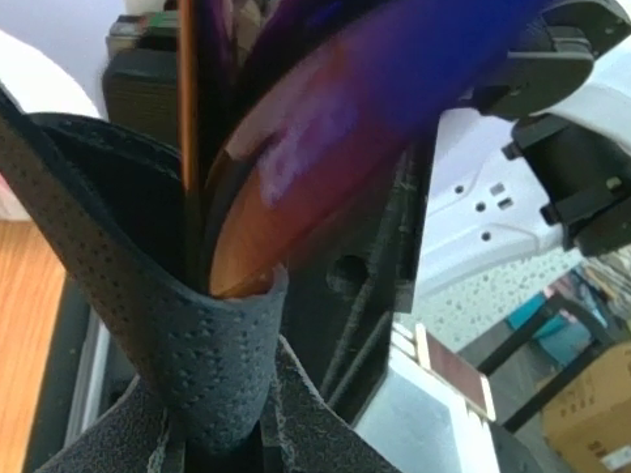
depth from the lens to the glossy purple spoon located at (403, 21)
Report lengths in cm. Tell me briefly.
About 7.6 cm.
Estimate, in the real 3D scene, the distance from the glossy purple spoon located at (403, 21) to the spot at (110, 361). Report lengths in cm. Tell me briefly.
Somewhere around 60.7 cm.
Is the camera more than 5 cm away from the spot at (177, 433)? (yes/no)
Yes
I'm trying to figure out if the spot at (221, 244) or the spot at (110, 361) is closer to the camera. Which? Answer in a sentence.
That would be the spot at (221, 244).
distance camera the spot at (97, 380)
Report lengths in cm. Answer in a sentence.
The camera is 62.7 cm from the spot at (97, 380).
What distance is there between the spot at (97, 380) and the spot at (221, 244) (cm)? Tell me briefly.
~56.2 cm
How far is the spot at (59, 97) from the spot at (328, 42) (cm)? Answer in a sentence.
They're about 61.6 cm apart.
